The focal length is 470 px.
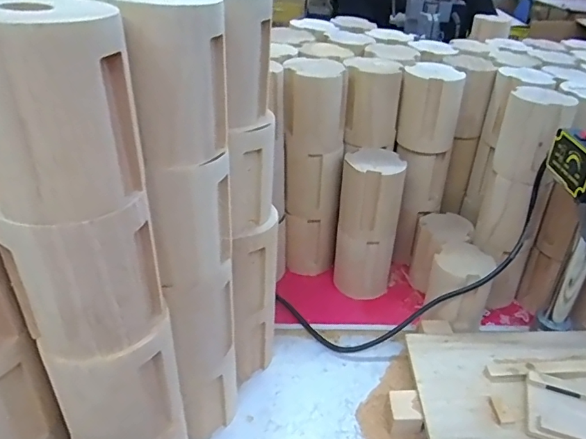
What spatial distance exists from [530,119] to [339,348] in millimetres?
357

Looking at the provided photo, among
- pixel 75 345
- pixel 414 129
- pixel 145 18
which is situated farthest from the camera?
pixel 414 129

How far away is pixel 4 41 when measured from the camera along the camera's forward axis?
22.0cm

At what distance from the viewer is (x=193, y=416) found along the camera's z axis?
0.447m

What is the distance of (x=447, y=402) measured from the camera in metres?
0.476

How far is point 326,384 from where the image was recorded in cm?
53.7

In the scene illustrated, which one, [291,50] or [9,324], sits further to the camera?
[291,50]

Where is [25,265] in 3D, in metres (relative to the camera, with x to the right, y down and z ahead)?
(-0.141, 0.025, 0.282)

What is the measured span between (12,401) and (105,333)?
10.0cm

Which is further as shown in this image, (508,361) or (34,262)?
(508,361)

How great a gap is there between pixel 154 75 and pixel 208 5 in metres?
0.054

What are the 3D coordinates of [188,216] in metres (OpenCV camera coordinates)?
(-0.071, -0.002, 0.350)

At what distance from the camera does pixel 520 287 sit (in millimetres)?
643

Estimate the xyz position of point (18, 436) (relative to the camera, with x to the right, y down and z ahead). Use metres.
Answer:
(-0.189, 0.153, 0.368)

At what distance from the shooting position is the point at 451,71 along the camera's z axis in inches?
23.34

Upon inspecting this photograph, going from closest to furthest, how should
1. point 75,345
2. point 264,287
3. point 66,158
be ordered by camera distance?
point 66,158, point 75,345, point 264,287

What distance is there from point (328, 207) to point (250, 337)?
0.212 metres

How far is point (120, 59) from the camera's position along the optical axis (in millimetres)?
262

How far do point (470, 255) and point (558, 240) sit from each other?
115 mm

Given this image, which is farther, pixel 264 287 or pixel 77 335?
pixel 264 287

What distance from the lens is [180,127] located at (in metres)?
0.319

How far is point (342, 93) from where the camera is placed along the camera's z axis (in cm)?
58.1
